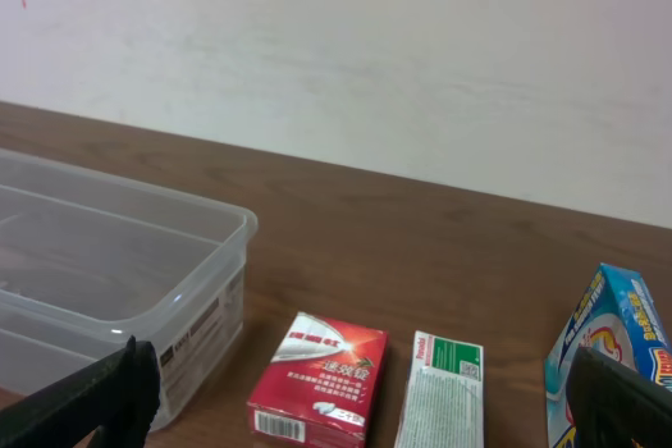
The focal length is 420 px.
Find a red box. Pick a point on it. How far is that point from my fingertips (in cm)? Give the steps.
Where the fingertips would meet: pixel (361, 381), depth: about 9.5 cm
Red box: pixel (312, 394), depth: about 24.6 cm
Forward = object depth - fingertip depth = 24.6 - 9.5 = 15.1 cm
Right of the fingertips: about -2.9 cm
Down from the fingertips: about 6.4 cm
Straight-line distance = sqrt(forward^2 + right^2 + down^2) = sqrt(15.1^2 + (-2.9)^2 + 6.4^2) = 16.7 cm
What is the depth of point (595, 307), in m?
0.267
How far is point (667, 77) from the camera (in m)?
0.488
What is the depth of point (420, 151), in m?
0.590
